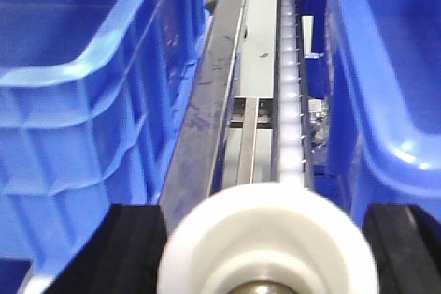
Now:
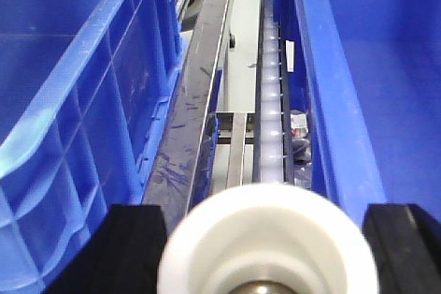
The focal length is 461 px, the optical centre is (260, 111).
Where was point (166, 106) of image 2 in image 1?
[193, 67]
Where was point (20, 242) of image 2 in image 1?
[90, 141]
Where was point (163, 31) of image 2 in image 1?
out of view
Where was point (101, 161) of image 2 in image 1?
[147, 95]
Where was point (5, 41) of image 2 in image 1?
[42, 10]
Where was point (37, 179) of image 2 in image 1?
[106, 89]
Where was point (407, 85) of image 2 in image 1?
[417, 54]
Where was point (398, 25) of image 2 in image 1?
[409, 1]
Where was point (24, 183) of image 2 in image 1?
[98, 88]
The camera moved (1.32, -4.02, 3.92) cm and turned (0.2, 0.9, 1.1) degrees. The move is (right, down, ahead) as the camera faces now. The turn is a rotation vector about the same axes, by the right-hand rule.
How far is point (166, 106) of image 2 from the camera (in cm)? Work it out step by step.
In image 1: (193, 67)
Lens distortion: small
With the camera's turn undone = (193, 67) rotated by (-0.2, -0.9, -1.1) degrees = (185, 70)
Parallax in y = 70 - 106 = -36 px
Pixels from centre = 70 - 111 = -41 px
Depth = (focal length × move down - pixels from centre × move ahead) / parallax = (461 × (-4.02) - (-41) × 3.92) / (-36) = (-1853.22 - (-160.72)) / (-36) = -1692.5 / (-36) = 47.0 cm
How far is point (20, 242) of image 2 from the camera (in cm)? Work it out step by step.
In image 1: (90, 141)
Lens distortion: small
With the camera's turn undone = (90, 141) rotated by (-0.2, -0.9, -1.1) degrees = (82, 146)
Parallax in y = 146 - 242 = -96 px
Pixels from centre = 146 - 111 = 35 px
Depth = (focal length × move down - pixels from centre × move ahead) / parallax = (461 × (-4.02) - 35 × 3.92) / (-96) = (-1853.22 - 137.2) / (-96) = -1990.42 / (-96) = 20.7 cm
